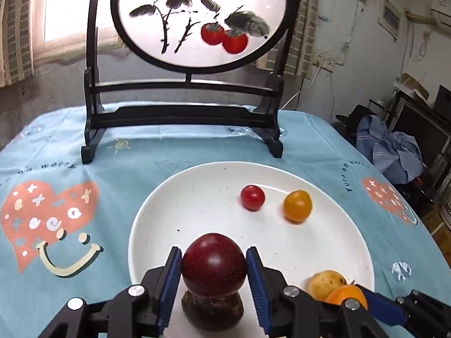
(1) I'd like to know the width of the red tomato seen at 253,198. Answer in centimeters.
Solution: The red tomato seen at 253,198 measures 2.9 cm across.
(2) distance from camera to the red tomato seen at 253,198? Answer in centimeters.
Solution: Seen from the camera, the red tomato seen at 253,198 lies at a depth of 24.3 cm.
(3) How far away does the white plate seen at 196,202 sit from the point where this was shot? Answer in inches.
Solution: The z-distance from the camera to the white plate seen at 196,202 is 9.6 in.
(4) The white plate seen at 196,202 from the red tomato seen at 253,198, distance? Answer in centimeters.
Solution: Straight-line distance, the white plate seen at 196,202 to the red tomato seen at 253,198: 6.7 cm.
